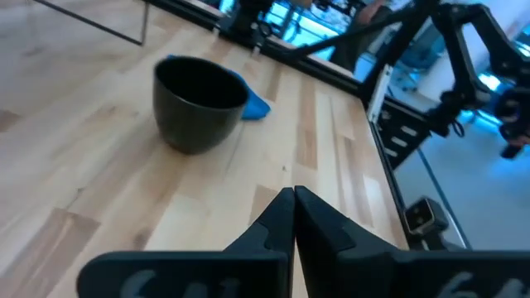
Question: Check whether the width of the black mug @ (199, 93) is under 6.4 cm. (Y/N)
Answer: N.

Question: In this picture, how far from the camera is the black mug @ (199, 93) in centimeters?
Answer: 35.9 cm.

